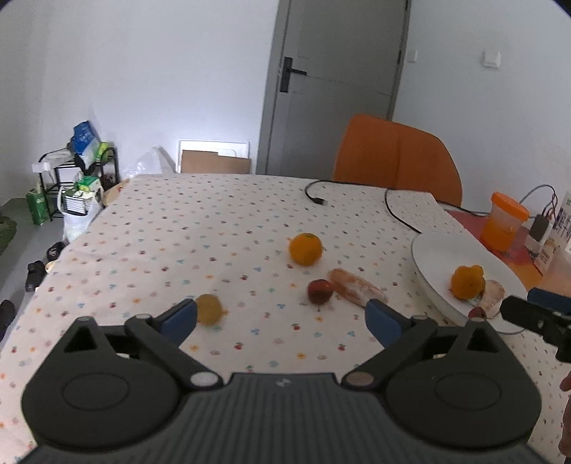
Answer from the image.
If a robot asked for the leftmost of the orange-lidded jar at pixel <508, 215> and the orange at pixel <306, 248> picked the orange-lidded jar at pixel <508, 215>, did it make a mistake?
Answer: Yes.
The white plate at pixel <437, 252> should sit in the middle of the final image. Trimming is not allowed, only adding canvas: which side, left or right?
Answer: Right.
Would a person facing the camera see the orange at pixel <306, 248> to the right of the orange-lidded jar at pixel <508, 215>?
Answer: Yes.
